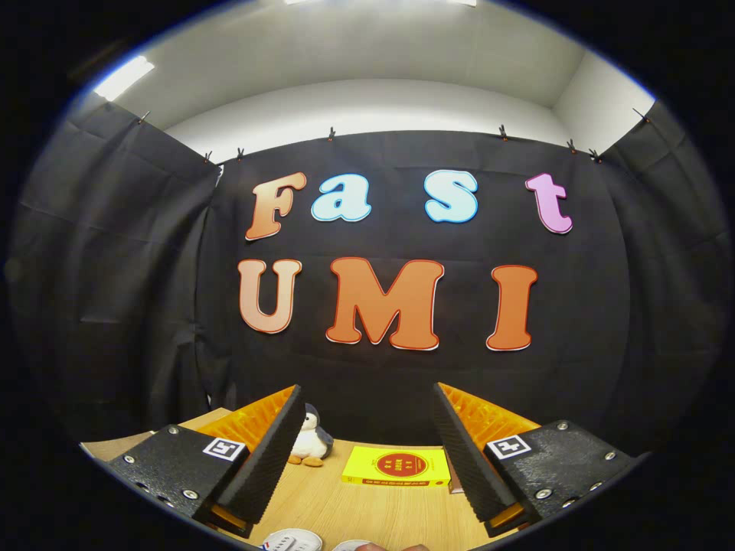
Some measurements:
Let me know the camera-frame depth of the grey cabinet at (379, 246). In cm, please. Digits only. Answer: Not in the image.
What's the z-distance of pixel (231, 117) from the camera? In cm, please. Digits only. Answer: 128.9
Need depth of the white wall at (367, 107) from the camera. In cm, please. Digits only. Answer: 103.9
